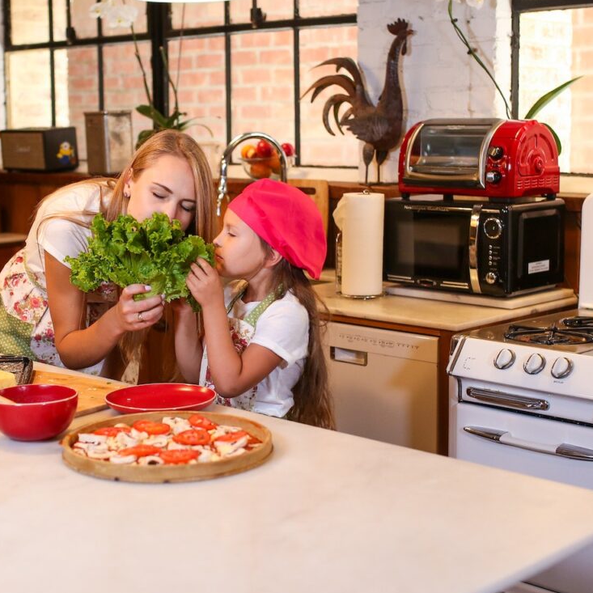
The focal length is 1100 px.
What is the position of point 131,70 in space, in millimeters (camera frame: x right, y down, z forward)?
(-803, -1098, 5269)

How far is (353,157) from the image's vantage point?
4.41 meters

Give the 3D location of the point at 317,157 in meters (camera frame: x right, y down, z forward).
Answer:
(0.09, -0.58, 4.54)

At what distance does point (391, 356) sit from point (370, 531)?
1.73 m

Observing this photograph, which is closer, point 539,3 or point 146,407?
point 146,407

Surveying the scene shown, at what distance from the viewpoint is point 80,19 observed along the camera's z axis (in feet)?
18.2

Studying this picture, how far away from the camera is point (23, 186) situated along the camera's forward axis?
18.6 feet

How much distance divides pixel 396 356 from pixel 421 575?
1.86 meters

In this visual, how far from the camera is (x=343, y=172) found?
4.44m

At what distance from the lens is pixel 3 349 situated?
2780mm

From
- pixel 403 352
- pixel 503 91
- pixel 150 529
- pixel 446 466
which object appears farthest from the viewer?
pixel 503 91

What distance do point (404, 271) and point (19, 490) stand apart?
2121 millimetres

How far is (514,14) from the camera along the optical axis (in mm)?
3761

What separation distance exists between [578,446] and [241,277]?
894 millimetres

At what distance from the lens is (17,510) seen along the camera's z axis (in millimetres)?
1575

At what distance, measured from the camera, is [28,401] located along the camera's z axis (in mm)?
2052

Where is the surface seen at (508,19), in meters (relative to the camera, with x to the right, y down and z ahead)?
(0.73, -0.95, 3.75)

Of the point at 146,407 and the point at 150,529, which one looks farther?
the point at 146,407

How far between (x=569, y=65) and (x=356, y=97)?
0.76 metres

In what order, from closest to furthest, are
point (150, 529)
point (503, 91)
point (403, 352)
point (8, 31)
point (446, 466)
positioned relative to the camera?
point (150, 529), point (446, 466), point (403, 352), point (503, 91), point (8, 31)

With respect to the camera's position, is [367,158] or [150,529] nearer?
[150,529]

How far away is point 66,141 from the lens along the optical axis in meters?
5.47

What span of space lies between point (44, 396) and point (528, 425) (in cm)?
127
